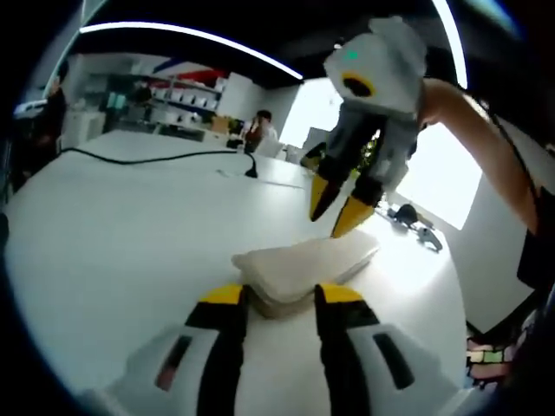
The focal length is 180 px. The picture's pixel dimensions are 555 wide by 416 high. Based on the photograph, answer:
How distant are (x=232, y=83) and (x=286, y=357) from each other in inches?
206.88

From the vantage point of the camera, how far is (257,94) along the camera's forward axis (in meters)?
4.456

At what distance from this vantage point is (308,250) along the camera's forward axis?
6.97 inches

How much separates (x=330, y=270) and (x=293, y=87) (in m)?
4.728

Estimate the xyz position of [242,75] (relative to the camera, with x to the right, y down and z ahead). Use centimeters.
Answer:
(-109.5, -352.9, 394.4)

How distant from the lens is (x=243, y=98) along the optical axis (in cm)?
426.8

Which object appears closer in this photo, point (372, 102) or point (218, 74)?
point (372, 102)

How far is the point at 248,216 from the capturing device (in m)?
0.259

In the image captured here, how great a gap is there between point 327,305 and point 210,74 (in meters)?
5.167

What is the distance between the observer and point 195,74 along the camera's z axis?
10.750ft

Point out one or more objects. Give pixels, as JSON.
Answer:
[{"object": "black cable", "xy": [157, 159]}, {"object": "white table", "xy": [104, 243]}]

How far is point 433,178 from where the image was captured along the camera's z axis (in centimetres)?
171.3

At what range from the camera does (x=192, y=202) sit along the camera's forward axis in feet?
0.771

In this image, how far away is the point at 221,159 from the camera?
58.5cm

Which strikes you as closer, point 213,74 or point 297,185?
point 297,185

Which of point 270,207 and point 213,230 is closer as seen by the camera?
point 213,230

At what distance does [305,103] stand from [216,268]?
13.539ft

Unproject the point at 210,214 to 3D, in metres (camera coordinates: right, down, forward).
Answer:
(-0.094, 0.012, 0.223)
